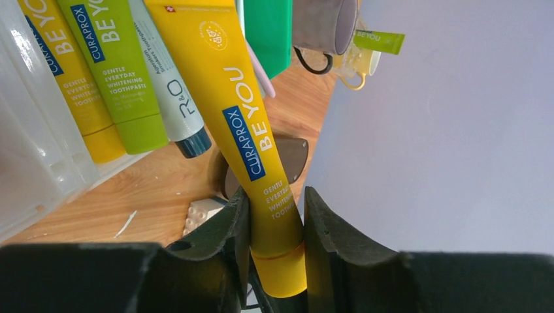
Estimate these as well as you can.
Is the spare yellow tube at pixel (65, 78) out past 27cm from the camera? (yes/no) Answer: no
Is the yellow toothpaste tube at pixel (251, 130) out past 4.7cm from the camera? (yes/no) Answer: yes
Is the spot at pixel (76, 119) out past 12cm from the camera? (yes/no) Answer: yes
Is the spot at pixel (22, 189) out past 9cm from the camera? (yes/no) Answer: yes
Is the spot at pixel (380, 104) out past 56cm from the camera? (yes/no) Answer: yes
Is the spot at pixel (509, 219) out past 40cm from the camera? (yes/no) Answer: yes
